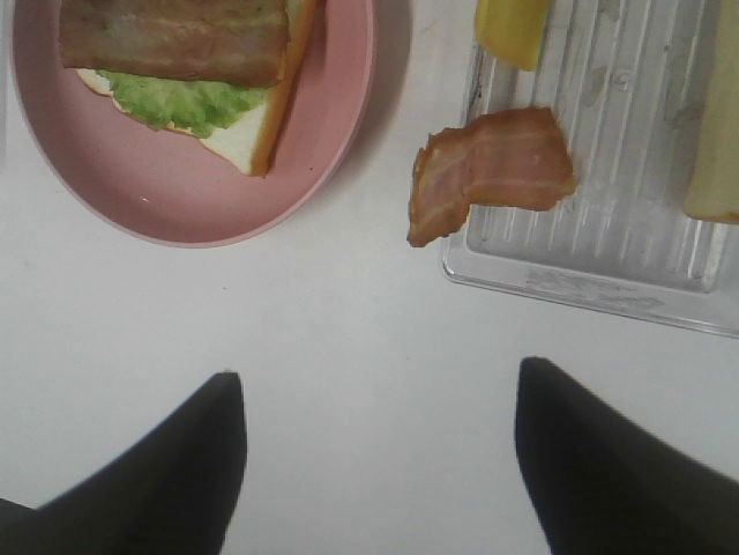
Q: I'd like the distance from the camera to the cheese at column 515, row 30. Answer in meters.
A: 0.262m.
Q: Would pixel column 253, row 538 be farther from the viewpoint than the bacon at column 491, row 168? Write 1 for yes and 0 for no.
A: 1
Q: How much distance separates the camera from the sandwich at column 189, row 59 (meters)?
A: 0.294m.
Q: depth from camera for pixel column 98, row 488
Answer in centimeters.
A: 7.7cm.
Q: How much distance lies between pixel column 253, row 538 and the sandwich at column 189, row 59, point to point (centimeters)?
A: 28.0cm.
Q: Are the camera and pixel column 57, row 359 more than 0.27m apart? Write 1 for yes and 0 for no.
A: 1
